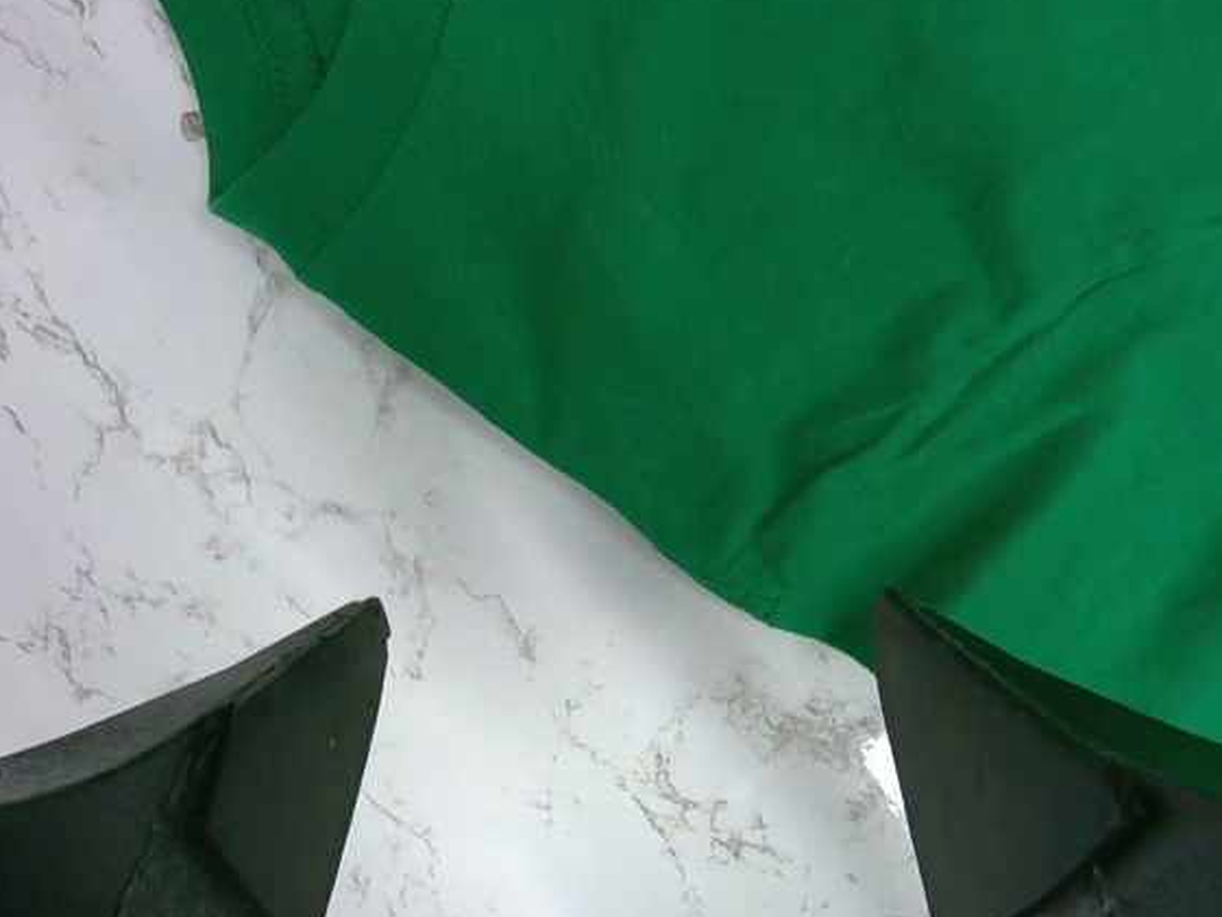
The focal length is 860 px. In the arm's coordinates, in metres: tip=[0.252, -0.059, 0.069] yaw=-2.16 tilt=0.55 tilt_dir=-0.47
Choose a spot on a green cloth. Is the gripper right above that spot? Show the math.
Green cloth: pixel (841, 271)
Spot straight below the gripper: (645, 513)
Offset right in the image ≈ 0.043 m
Offset up in the image ≈ 0.055 m
Image right, in the arm's axes = (cos(yaw), sin(yaw)) = (cos(-2.16), sin(-2.16)) = (-0.556, -0.831)
Image up, in the arm's axes = (-sin(yaw), cos(yaw)) = (0.831, -0.556)
Move = offset right × image right + offset up × image up = 0.043 × (-0.556, -0.831) + 0.055 × (0.831, -0.556) = (0.022, -0.066) m
New position = tip + move = (0.252, -0.059) + (0.022, -0.066) = (0.274, -0.125) m
Length of the move = √(0.022² + (-0.066)²) = 0.070 m
Lined up (within 0.02 m)? 0.070 ≥ 0.02, so no
